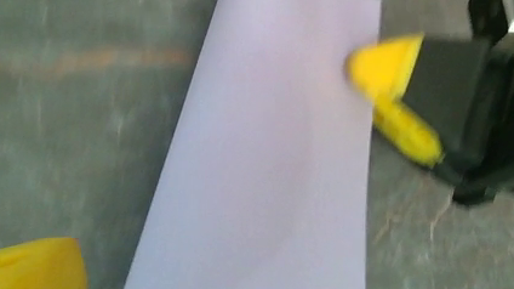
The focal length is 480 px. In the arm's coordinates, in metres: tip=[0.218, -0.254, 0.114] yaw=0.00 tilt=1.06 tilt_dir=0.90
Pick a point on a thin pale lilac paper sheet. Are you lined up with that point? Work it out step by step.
Thin pale lilac paper sheet: pixel (245, 283)
Spot straight below the gripper: (89, 250)
Offset right in the image ≈ 0.049 m
Offset up in the image ≈ -0.013 m
Image right, in the arm's axes = (cos(yaw), sin(yaw)) = (cos(0.00), sin(0.00)) = (1.000, 0.000)
Image up, in the arm's axes = (-sin(yaw), cos(yaw)) = (0.000, 1.000)
Move = offset right × image right + offset up × image up = 0.049 × (1.000, 0.000) + (-0.013) × (0.000, 1.000) = (0.049, -0.013) m
Goal = tip + move = (0.218, -0.254) + (0.049, -0.013) = (0.267, -0.267) m
Distance to move = √(0.049² + (-0.013)²) = 0.051 m
Lined up (within 0.02 m)? 0.051 ≥ 0.02, so no
